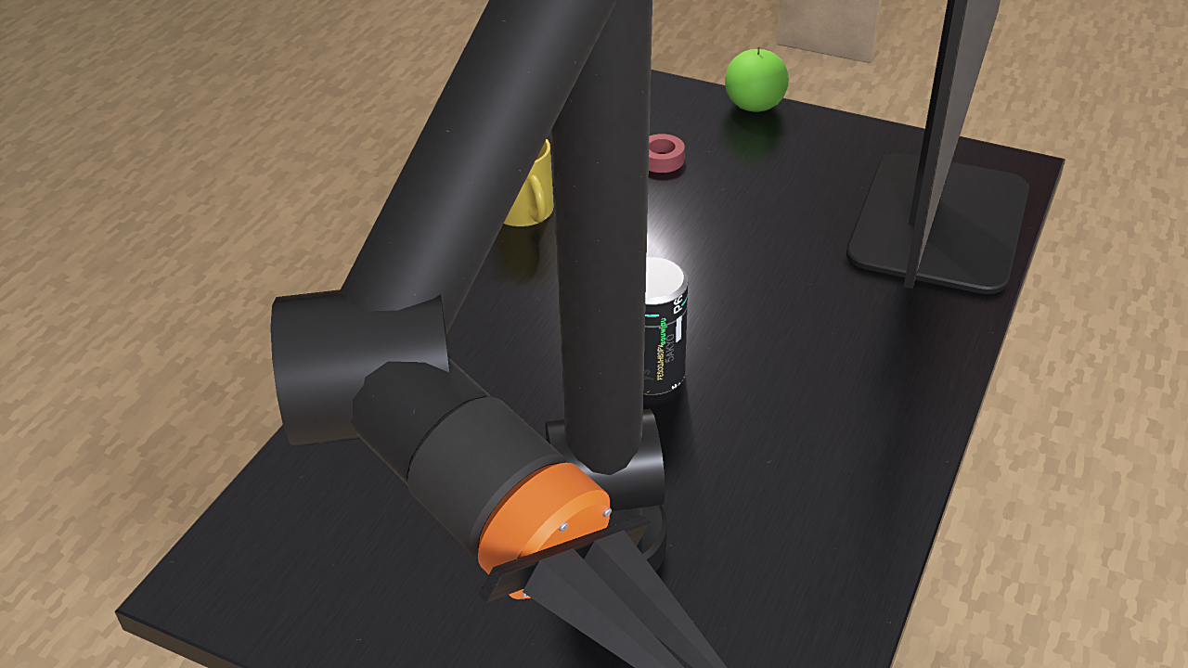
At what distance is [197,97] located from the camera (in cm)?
299.2

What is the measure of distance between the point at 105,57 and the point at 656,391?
2445mm

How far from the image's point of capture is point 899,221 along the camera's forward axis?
138.4 cm

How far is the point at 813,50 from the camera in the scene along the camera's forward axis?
3.072m

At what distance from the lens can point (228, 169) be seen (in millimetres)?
2764

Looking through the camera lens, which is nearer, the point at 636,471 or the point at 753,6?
the point at 636,471

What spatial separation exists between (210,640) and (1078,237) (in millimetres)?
2013

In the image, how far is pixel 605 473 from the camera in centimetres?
96.4

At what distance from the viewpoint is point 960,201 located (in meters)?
1.408

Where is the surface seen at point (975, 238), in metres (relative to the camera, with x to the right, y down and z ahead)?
(0.411, -0.102, 1.358)

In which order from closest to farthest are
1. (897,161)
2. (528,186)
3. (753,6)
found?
1. (528,186)
2. (897,161)
3. (753,6)

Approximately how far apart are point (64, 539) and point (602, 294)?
1.490 meters

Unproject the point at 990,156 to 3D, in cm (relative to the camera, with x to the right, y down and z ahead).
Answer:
(46.9, -21.0, 149.1)

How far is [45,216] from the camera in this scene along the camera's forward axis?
2.650 m

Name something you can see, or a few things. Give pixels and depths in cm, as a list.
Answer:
- monitor (970, 193): 142.0 cm

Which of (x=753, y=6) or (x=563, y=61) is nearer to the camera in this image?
(x=563, y=61)

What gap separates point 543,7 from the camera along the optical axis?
24.78 inches

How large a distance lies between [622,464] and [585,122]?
1.067 ft
